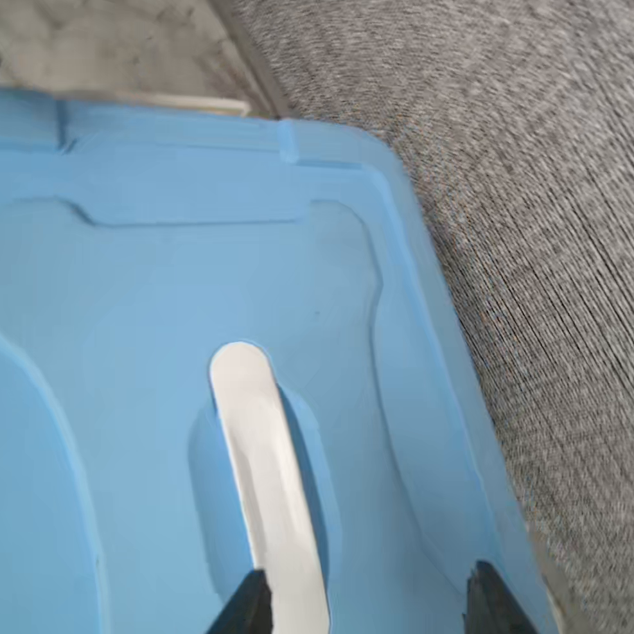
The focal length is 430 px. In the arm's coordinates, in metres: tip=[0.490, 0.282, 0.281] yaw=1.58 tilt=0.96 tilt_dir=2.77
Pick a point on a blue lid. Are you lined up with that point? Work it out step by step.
Blue lid: pixel (37, 251)
Where the gripper would land if lowered vertically: (252, 570)
Gap right in the image ≈ -0.092 m
Gap up in the image ≈ 0.105 m
Image right, in the arm's axes = (cos(yaw), sin(yaw)) = (cos(1.58), sin(1.58)) = (-0.009, 1.000)
Image up, in the arm's axes = (-sin(yaw), cos(yaw)) = (-1.000, -0.009)
Move = gap right × image right + gap up × image up = -0.092 × (-0.009, 1.000) + 0.105 × (-1.000, -0.009) = (-0.104, -0.093) m
Target = tip + move = (0.490, 0.282) + (-0.104, -0.093) = (0.386, 0.189) m
Length of the move = √((-0.104)² + (-0.093)²) = 0.140 m
Lined up (within 0.02 m)? 0.140 ≥ 0.02, so no
